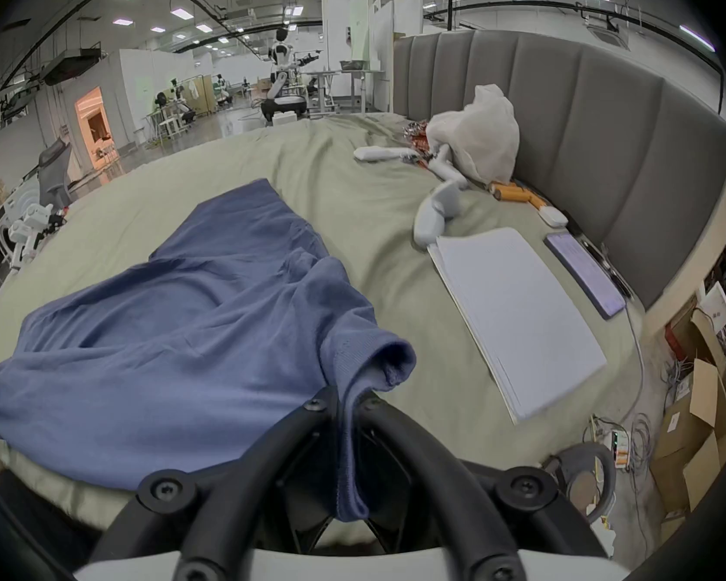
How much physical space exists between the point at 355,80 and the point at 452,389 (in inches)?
188.35

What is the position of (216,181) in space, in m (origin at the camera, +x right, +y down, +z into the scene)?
(-0.318, -0.236, 0.442)

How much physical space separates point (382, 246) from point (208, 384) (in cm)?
23.3

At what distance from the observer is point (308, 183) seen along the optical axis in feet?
1.333

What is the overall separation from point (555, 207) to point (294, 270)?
0.504 meters

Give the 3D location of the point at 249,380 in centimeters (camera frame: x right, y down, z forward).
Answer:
(-8.4, 6.8, 16.3)

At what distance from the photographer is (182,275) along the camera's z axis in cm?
23.6

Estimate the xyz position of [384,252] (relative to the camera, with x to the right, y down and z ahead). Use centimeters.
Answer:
(2.6, -4.4, 28.5)

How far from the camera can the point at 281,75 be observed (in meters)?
2.630

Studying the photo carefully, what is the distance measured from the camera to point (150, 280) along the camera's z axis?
0.755 feet

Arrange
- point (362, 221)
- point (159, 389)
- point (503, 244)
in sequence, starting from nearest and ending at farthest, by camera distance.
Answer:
1. point (159, 389)
2. point (503, 244)
3. point (362, 221)

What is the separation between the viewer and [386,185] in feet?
1.318

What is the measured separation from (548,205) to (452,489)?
512mm

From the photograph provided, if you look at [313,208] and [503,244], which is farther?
[313,208]

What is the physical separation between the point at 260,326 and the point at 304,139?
632mm

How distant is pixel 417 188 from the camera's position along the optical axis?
0.400m

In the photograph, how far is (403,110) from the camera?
2.606 ft

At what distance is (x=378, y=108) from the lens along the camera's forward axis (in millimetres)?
3209

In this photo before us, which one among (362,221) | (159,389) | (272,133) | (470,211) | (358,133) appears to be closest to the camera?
(159,389)

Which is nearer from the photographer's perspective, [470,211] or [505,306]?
[505,306]

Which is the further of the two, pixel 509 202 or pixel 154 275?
pixel 509 202

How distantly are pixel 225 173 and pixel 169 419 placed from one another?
0.532 meters

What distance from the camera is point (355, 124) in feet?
2.317
